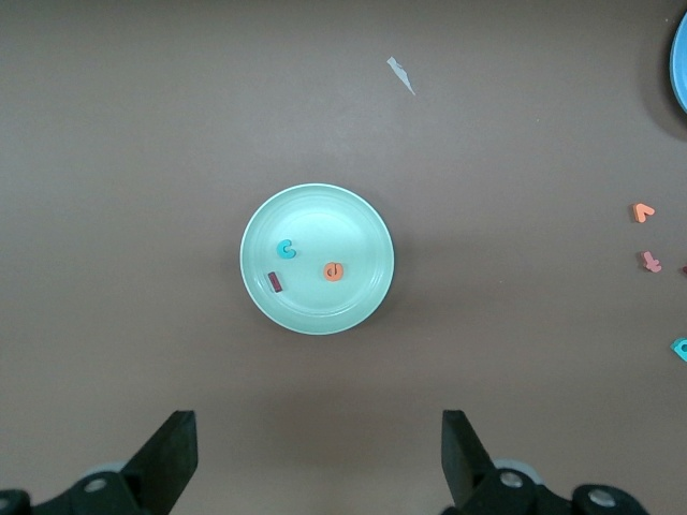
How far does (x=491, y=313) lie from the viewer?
0.57 metres

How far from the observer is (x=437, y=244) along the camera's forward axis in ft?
1.82

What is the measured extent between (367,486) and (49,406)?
1.590 feet

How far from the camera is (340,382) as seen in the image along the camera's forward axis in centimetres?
59.3

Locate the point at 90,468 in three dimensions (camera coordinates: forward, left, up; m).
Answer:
(0.623, 0.387, -0.312)

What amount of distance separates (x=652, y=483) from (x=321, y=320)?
55.3 centimetres

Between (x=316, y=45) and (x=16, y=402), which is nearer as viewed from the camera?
(x=316, y=45)

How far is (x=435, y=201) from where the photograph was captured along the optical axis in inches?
21.42

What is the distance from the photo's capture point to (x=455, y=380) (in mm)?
590

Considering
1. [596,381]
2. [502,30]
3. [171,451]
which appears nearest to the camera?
[171,451]

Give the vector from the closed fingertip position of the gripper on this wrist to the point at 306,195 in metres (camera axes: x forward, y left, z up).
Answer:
(0.366, 0.041, 0.147)

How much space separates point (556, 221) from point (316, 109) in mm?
346

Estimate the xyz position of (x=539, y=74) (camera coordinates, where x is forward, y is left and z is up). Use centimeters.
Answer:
(51.2, -23.9, 23.3)

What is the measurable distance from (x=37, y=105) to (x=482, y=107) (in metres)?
0.57

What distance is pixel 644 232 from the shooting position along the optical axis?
54.7 cm

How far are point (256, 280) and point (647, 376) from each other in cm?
56.5

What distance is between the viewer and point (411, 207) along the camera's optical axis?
54.6 centimetres

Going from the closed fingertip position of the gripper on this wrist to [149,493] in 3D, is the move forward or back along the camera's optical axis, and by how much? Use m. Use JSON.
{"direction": "back", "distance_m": 0.049}

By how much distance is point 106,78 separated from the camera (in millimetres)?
519

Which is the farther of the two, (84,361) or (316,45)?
(84,361)

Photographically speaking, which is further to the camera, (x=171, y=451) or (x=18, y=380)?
(x=18, y=380)

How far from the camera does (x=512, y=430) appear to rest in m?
0.60

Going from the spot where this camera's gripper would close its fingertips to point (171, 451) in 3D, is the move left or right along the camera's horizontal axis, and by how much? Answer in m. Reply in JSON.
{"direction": "left", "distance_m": 0.044}

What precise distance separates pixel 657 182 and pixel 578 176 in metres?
0.10

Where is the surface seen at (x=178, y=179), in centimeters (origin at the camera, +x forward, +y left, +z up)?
(54.2, 22.0, 10.8)

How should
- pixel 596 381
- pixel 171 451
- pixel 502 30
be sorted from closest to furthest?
pixel 171 451 → pixel 502 30 → pixel 596 381

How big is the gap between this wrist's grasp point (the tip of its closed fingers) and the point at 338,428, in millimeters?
478
